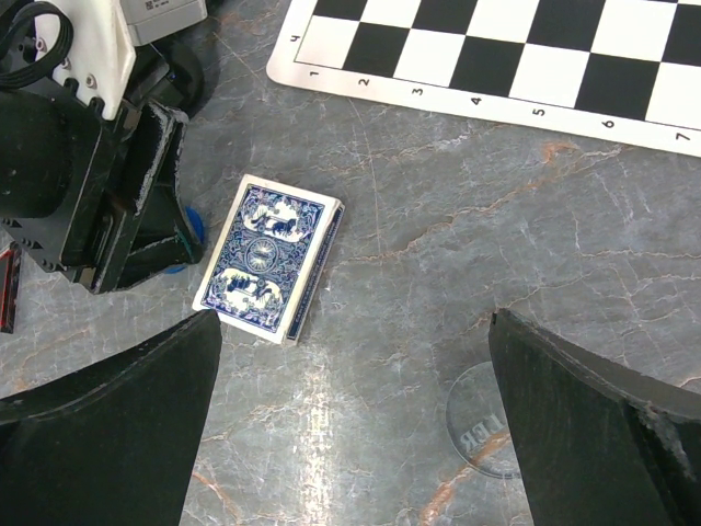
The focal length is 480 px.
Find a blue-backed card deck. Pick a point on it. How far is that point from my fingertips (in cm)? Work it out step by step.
Where the fingertips would meet: at (354, 318), depth ~ 15.0 cm
Blue-backed card deck: at (260, 282), depth ~ 27.6 cm
Ahead = object depth - fingertip depth = 27.6 - 15.0 = 12.6 cm
Right of the fingertips ~ -5.6 cm
Down from the fingertips ~ -0.6 cm
Straight-line distance = sqrt(ahead**2 + right**2 + down**2) = sqrt(12.6**2 + (-5.6)**2 + (-0.6)**2) = 13.8 cm
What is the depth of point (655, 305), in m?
0.235
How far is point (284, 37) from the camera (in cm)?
33.3
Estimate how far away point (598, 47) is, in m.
0.270
